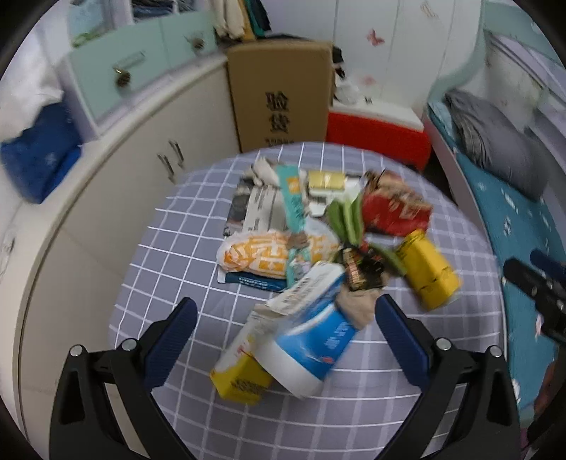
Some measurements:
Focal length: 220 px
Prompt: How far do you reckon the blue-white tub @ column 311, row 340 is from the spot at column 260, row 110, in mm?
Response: 1004 mm

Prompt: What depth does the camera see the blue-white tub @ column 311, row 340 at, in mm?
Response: 179 mm

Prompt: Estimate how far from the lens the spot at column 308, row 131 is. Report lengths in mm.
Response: 971 mm

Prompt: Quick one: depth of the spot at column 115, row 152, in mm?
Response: 373 mm

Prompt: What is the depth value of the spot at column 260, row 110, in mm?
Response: 898 mm

